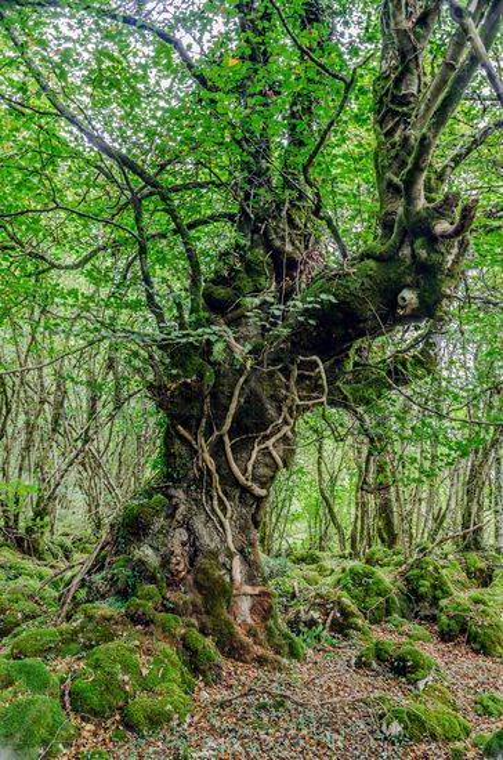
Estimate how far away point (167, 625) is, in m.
4.785
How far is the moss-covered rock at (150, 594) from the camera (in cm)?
491.8
